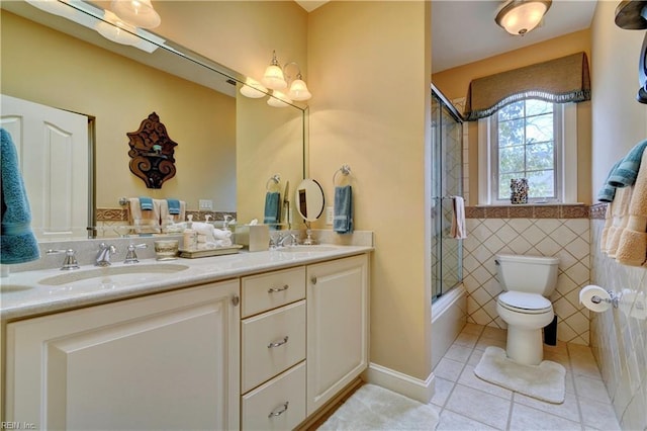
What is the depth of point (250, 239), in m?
1.71
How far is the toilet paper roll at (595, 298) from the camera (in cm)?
131.4
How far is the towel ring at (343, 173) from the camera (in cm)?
197.7
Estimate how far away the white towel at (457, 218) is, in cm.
234.8
